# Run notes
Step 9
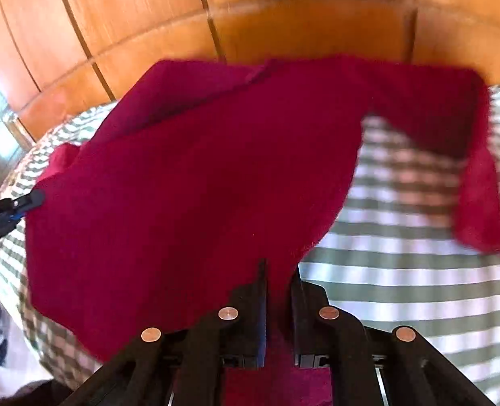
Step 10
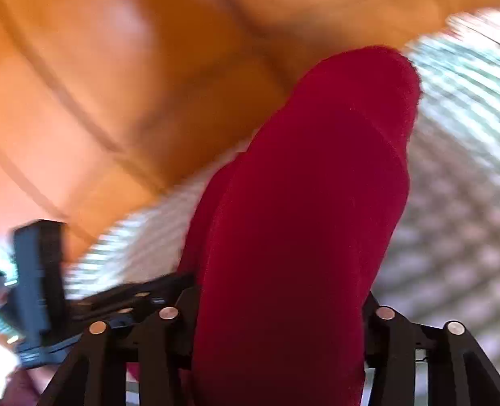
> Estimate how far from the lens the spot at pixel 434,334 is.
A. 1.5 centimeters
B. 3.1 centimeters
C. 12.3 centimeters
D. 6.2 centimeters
D
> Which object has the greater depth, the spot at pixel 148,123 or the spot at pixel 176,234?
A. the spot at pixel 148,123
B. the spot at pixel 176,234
A
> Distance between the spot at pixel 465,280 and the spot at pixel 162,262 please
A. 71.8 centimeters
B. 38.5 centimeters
B
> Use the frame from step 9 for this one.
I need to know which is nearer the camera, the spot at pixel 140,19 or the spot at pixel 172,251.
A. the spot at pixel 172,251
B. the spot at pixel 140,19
A
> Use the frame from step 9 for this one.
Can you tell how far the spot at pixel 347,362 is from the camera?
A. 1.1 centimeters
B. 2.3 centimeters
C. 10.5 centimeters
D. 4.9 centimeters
D
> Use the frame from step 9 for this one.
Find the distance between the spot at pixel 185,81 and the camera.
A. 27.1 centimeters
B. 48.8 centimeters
A
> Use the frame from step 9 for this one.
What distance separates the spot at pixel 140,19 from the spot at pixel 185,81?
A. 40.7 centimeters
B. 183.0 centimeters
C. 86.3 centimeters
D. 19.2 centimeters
A
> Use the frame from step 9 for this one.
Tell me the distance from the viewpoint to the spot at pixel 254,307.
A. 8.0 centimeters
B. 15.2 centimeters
A
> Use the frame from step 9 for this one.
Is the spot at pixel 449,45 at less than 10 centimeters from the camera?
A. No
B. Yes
A
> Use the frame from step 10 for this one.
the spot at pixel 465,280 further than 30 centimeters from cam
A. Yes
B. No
B
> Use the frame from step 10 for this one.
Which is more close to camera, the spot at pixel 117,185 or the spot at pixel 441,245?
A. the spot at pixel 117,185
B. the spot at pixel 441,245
B
